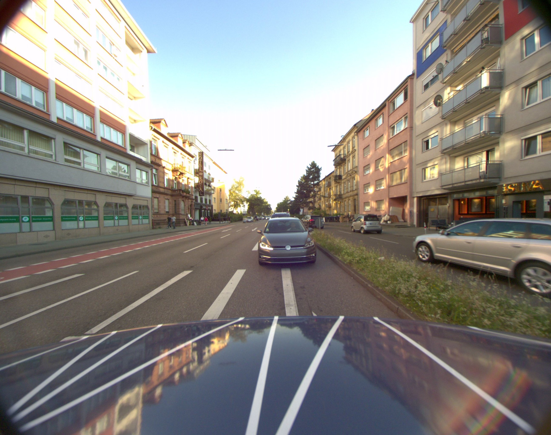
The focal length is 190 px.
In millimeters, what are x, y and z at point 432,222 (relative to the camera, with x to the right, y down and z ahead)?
(13033, 275, 16140)

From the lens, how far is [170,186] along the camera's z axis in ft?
94.7

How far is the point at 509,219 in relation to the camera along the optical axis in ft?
39.2

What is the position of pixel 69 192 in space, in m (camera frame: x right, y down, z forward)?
(-15.64, -2.01, 14.59)

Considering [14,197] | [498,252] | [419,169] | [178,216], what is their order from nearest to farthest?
[498,252]
[14,197]
[419,169]
[178,216]

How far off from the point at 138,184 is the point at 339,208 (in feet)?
121

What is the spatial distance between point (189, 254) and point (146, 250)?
11.8ft

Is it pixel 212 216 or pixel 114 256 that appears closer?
pixel 114 256

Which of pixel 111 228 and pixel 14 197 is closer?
pixel 14 197

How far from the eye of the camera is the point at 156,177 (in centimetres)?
2586

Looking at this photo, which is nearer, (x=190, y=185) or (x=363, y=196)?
(x=363, y=196)

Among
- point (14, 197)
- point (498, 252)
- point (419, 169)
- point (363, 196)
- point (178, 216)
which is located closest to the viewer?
point (498, 252)

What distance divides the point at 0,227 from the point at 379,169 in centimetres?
3431

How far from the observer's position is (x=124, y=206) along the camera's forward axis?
20.4 m

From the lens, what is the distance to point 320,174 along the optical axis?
48530 millimetres

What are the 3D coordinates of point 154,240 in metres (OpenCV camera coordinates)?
(-9.90, 1.65, 15.64)

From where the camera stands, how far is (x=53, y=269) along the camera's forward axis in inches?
278

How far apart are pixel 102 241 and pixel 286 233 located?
14.7m

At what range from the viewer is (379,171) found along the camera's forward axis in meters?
26.5

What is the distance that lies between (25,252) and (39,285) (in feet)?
27.8

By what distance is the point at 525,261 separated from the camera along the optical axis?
3.59m

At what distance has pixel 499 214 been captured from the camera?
1244 cm

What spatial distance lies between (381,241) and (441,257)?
659 centimetres
